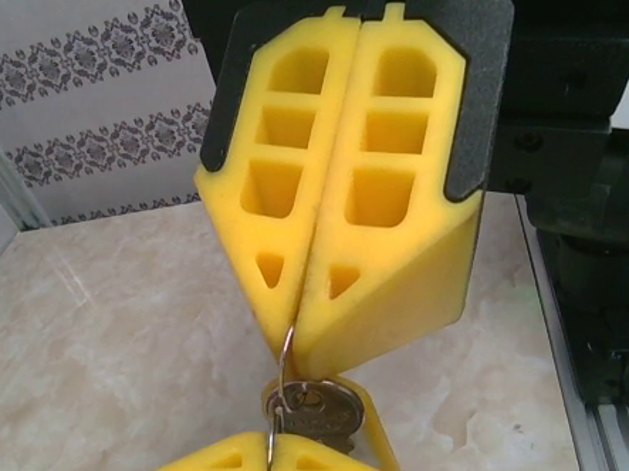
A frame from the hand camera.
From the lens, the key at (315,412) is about 107 millimetres away.
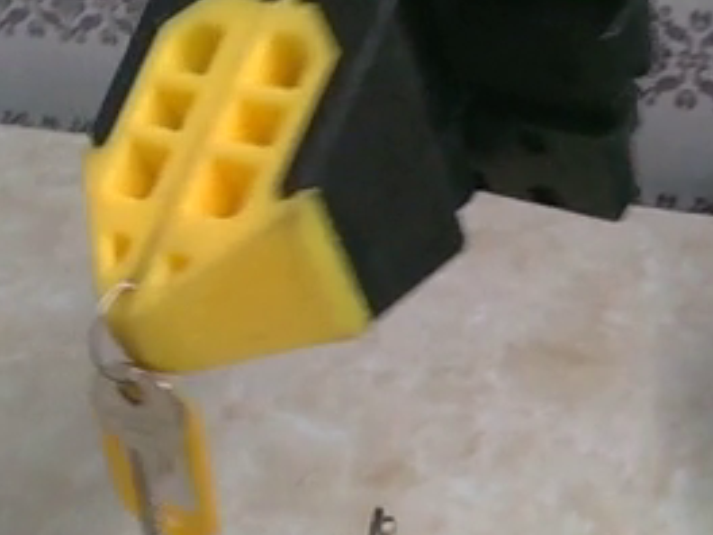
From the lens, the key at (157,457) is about 187 millimetres away.
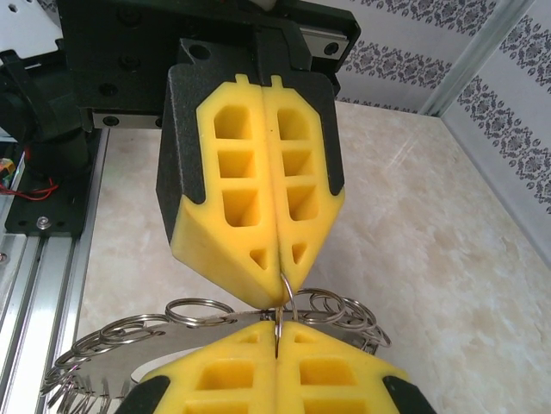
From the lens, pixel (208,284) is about 376 millimetres away.
